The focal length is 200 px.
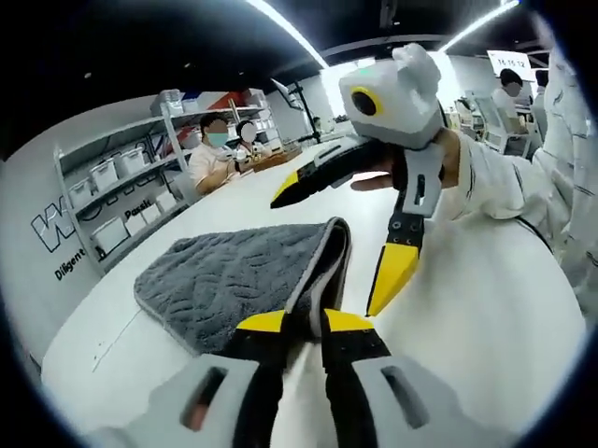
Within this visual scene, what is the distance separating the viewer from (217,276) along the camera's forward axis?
193 millimetres

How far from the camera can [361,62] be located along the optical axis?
414.5cm

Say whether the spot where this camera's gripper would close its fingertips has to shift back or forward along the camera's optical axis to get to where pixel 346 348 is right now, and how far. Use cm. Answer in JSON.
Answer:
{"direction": "back", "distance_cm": 5.5}

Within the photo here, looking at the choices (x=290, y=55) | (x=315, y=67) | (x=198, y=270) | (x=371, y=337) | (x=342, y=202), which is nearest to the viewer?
(x=371, y=337)

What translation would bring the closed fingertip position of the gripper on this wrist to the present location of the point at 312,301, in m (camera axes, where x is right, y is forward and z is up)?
(0.010, 0.017, -0.007)

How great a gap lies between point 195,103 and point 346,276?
3307 mm

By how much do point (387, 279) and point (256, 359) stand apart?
85 mm

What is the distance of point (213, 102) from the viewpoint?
136.32 inches

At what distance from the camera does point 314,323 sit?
13.3cm

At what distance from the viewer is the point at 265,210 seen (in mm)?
454

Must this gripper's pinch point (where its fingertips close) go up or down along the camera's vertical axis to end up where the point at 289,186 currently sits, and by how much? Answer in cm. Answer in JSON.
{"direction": "up", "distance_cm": 9.2}

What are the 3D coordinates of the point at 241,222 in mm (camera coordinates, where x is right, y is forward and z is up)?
(-138, 432, 3)

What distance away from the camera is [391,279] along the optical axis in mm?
106

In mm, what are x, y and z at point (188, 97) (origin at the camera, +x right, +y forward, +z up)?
(-2225, 2782, 2466)

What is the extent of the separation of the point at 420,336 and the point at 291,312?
97 mm

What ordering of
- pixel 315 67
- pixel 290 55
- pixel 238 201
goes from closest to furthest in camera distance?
pixel 238 201 < pixel 290 55 < pixel 315 67

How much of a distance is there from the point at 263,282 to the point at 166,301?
0.466 ft

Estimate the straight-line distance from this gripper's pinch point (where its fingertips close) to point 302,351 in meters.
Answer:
0.047

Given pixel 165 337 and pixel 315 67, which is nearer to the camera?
pixel 165 337

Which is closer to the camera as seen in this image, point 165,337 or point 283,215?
point 165,337

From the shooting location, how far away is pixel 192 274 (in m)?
0.201

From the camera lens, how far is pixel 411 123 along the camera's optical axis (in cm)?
11.2

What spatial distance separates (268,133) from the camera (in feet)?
14.944

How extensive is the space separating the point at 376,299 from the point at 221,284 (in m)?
0.141

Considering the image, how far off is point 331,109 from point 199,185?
531.4 centimetres

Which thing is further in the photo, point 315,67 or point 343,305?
point 315,67

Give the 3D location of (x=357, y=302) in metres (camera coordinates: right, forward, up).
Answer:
(0.047, 0.155, -0.067)
